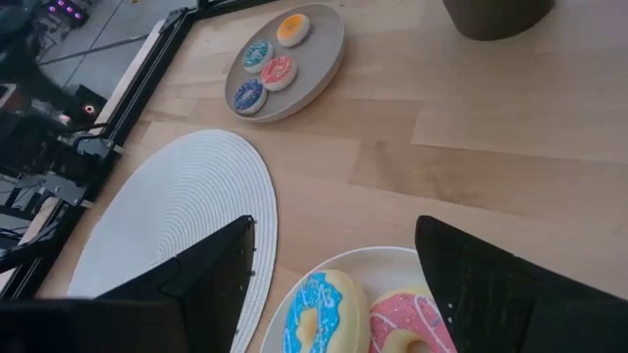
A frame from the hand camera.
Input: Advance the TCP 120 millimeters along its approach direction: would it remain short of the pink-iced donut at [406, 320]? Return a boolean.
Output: False
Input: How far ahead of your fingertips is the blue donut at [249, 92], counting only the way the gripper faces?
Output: 33.7 centimeters.
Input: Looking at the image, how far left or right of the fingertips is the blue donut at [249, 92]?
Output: Left 9.6 centimeters.
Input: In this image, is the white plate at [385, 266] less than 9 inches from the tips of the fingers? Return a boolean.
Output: True
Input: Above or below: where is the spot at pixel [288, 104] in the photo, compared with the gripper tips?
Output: Above.
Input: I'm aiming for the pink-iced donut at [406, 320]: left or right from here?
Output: Right.
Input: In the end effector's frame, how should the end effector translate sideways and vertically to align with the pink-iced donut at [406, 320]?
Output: Right 4.8 centimeters / down 9.8 centimeters.
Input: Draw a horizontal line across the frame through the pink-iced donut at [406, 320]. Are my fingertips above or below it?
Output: Above.
